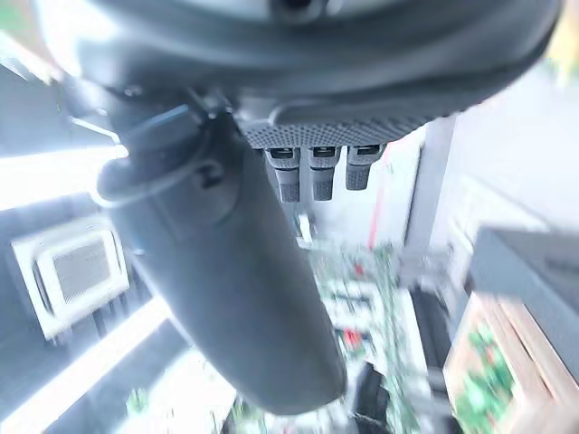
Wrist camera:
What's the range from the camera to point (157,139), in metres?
0.057 m
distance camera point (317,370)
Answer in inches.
3.5 in
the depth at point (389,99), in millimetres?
57 mm
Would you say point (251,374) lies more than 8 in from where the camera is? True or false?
False
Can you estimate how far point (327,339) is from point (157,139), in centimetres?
7.8 cm
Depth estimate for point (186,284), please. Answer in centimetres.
6.6 cm
